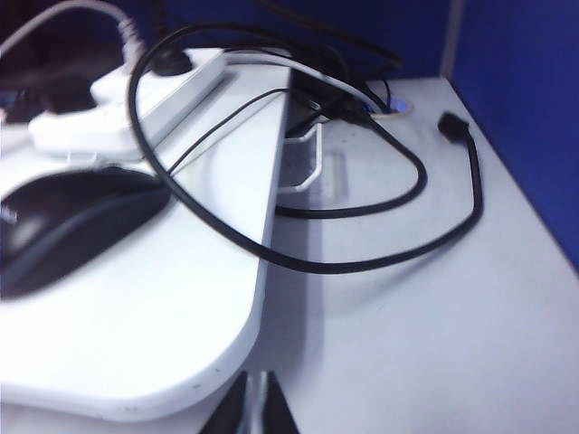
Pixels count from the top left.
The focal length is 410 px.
Q: Let me know the depth of pixel <391, 323>. (in inches) No need to be exact. Reply in plain English.
A: 9 in or so.
Q: I want the one farther from the camera, pixel <30, 85> or pixel <512, 278>. Reply in plain English.
A: That's pixel <30, 85>.
Q: From where this photo was taken, how far away is pixel <235, 340>? (in inches) No need to be exact. Reply in plain English.
A: 7 in.
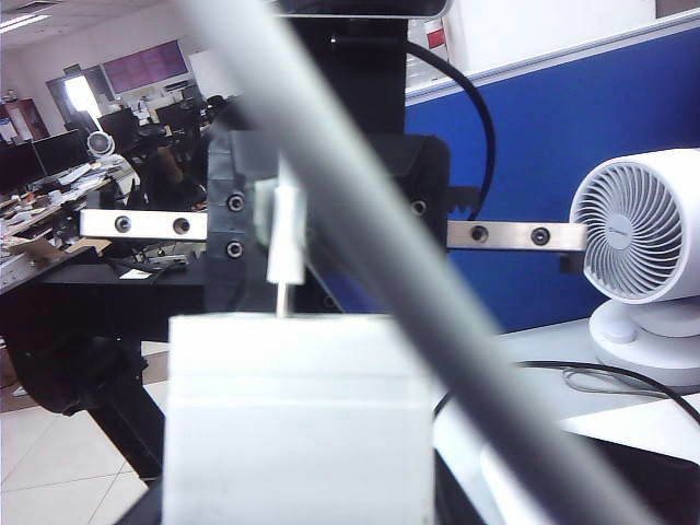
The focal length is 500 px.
Q: Let me know the depth of pixel <601, 298>. (in inches) No need to be exact. Reply in plain English.
A: 34 in or so.
Q: I want the one farther from the camera, pixel <509, 96> or pixel <16, 300>. Reply in plain English.
A: That's pixel <509, 96>.
Q: From where this photo was taken, how far away is pixel <427, 208>? (in inches) No need to be exact. Reply in plain English.
A: 6 in.
